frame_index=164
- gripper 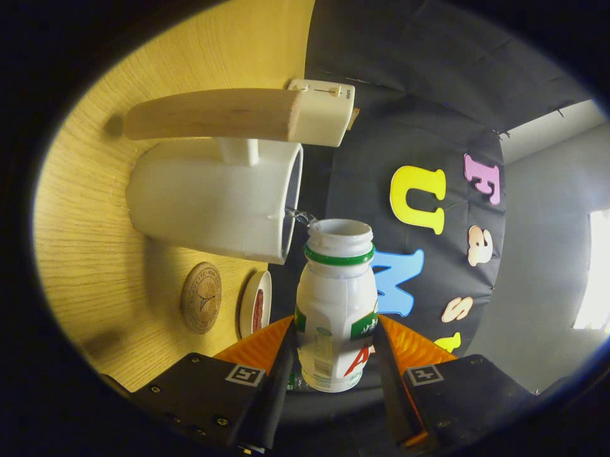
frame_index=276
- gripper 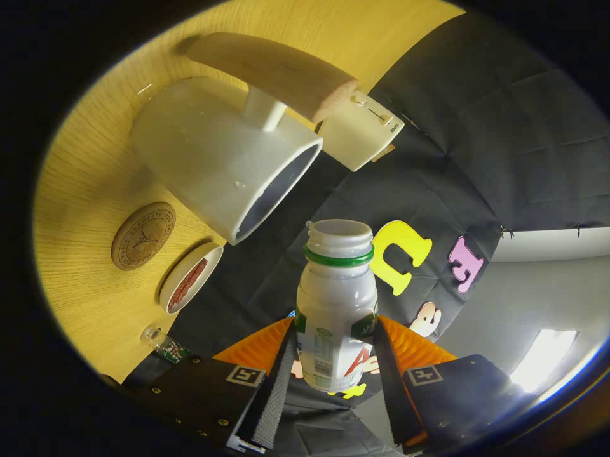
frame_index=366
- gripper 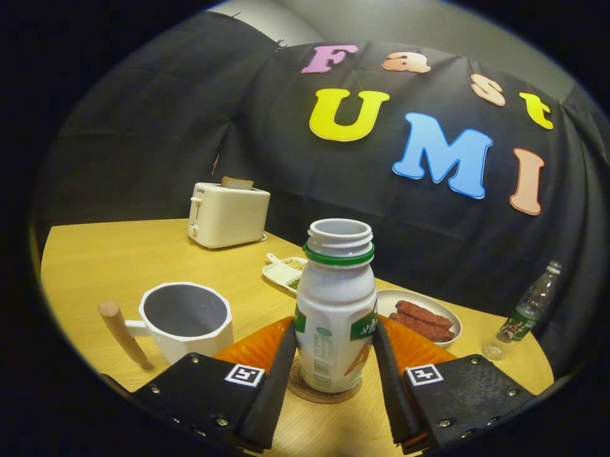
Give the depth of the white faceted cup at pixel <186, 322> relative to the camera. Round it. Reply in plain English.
Depth: 16cm.
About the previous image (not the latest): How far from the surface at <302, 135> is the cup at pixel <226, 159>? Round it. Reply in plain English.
Around 4cm.
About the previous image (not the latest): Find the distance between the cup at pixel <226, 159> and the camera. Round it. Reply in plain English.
The cup at pixel <226, 159> sits about 9cm away.
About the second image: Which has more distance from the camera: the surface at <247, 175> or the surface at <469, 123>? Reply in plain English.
That's the surface at <469, 123>.
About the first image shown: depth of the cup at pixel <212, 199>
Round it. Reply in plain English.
10cm from the camera.
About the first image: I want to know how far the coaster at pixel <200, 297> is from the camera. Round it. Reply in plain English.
21cm, roughly.
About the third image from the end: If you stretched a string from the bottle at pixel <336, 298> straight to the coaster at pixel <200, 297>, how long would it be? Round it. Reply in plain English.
Approximately 19cm.
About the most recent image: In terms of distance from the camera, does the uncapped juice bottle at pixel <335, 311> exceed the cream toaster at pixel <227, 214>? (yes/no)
no
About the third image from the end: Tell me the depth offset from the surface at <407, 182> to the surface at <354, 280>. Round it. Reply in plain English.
I'd say -75cm.
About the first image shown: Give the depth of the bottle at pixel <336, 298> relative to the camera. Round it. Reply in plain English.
Roughly 10cm.
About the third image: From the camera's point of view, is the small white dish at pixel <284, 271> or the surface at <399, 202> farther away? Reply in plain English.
The surface at <399, 202> is deeper.
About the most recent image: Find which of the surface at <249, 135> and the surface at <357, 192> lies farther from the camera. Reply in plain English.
I think the surface at <249, 135>.
